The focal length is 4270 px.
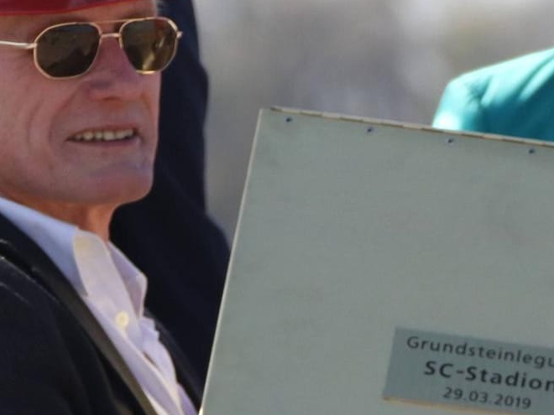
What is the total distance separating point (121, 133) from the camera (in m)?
6.62

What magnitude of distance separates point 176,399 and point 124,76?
50 centimetres

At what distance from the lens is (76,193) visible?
6.44 metres

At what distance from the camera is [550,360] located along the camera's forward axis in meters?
5.52

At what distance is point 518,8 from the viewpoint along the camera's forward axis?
5922cm

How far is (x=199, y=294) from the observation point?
820 cm

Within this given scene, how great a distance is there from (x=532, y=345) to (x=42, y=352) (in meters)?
0.67

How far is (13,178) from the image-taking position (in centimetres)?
638

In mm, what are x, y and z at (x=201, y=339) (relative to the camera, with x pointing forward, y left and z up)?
(8068, 143, -249)

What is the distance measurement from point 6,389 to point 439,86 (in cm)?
4715

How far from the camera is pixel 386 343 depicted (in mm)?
5568

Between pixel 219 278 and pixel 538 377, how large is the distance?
278 cm

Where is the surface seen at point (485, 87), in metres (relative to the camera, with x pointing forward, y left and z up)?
(8.96, -0.44, 0.25)

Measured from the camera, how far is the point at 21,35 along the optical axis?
6317 mm

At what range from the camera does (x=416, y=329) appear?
18.3 feet

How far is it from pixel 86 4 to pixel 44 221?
32 centimetres

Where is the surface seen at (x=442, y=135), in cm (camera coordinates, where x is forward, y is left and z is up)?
(567, -22, 10)

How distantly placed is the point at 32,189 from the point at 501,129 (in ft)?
7.97
